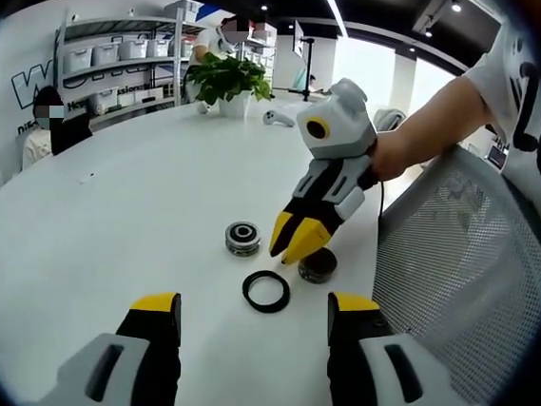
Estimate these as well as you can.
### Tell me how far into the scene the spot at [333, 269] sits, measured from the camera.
Approximately 20.1 centimetres.

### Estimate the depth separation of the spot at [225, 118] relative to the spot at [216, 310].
Approximately 63.3 centimetres.

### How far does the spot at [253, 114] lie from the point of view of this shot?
Approximately 91.7 centimetres.

